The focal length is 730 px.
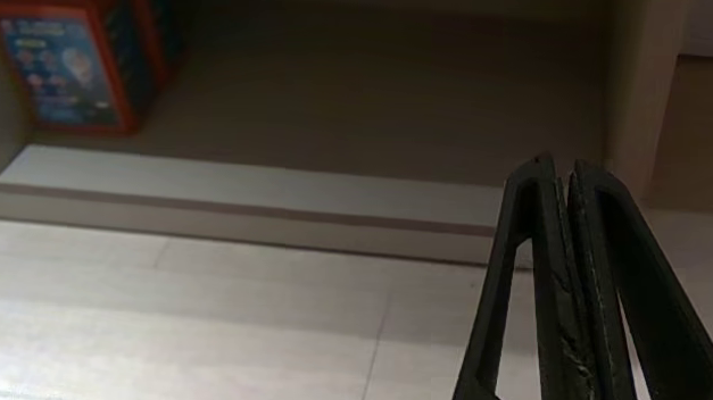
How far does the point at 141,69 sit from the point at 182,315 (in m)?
0.354

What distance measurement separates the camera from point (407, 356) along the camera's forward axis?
86.0 cm

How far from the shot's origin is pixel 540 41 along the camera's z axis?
1143mm

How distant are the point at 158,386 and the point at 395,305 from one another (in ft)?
0.915

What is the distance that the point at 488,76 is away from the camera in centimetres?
109.4

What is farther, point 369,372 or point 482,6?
point 482,6

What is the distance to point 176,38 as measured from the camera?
1.177m

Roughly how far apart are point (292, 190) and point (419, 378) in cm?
29.5

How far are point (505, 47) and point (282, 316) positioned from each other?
1.790 feet

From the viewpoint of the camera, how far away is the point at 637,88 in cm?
70.2

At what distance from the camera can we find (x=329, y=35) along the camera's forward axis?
1.210m

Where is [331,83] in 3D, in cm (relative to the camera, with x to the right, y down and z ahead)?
(-3.2, -17.3, 111.8)

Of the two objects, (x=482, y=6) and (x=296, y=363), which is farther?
(x=482, y=6)

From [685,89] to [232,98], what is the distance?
0.711 meters

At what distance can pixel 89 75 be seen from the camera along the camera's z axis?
102.1 centimetres

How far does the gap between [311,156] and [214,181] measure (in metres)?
0.126

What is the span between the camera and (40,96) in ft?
3.479

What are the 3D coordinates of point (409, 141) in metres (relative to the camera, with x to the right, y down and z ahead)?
(0.076, -0.081, 1.010)

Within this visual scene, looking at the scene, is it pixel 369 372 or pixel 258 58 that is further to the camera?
pixel 258 58

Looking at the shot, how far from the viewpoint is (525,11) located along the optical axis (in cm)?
120.1

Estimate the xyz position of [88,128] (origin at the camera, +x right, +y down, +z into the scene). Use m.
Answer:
(-0.353, -0.096, 1.085)
